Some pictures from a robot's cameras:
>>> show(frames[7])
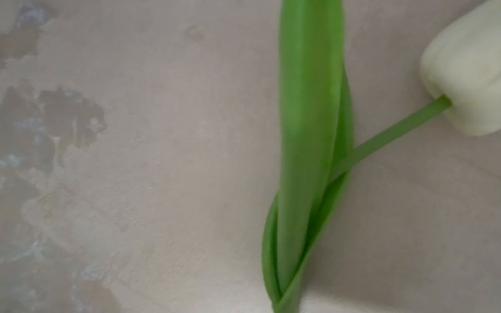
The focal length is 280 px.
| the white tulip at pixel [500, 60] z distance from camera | 7 cm |
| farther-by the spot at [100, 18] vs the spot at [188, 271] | 2 cm |
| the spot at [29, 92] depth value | 16 cm |
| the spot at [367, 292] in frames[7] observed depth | 11 cm |
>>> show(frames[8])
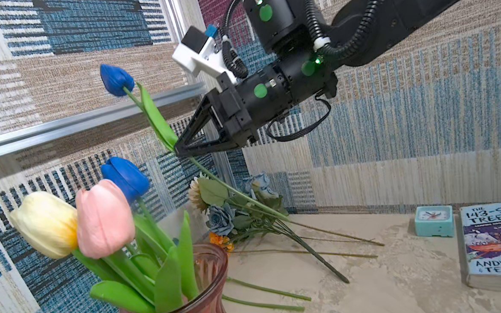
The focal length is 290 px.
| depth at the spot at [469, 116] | 57 cm |
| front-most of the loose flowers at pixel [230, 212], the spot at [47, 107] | The spot at [47, 107] |
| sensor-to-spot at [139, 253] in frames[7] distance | 14 cm |
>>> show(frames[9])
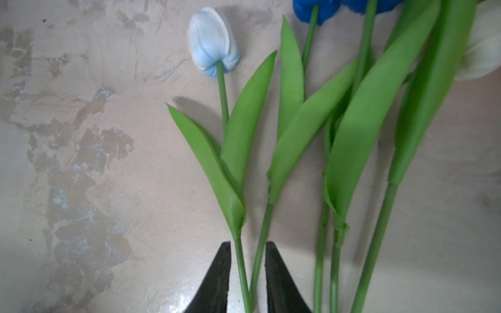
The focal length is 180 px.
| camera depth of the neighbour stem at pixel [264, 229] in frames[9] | 12 cm |
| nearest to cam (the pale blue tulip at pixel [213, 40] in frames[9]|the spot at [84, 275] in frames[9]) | The pale blue tulip at pixel [213, 40] in frames[9] |
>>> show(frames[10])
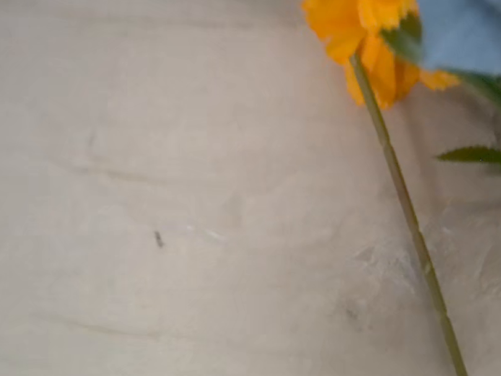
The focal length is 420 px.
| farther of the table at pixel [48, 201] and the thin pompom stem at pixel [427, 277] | The table |
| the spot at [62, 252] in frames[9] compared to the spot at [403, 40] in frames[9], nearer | The spot at [403, 40] in frames[9] |
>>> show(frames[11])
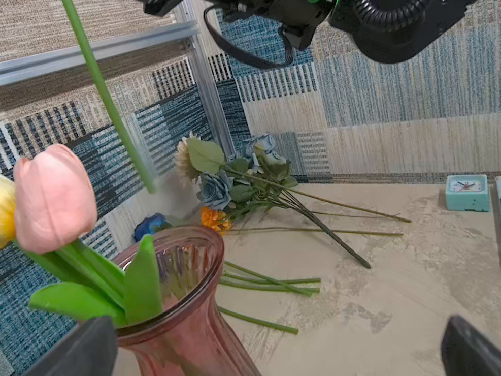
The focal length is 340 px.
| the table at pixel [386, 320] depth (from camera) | 42 cm |
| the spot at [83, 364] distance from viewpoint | 9 cm |
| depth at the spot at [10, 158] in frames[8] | 50 cm |
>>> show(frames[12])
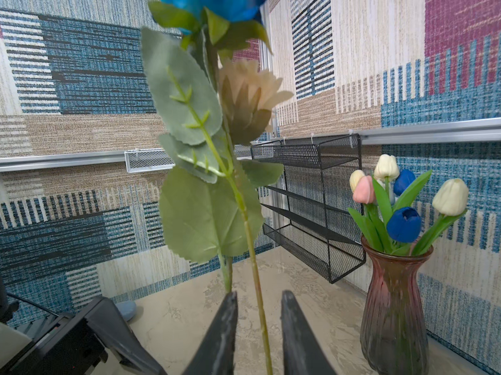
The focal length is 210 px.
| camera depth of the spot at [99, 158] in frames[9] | 16 cm |
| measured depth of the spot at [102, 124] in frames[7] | 15 cm |
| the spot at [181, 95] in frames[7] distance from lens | 14 cm |
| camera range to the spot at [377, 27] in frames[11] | 21 cm |
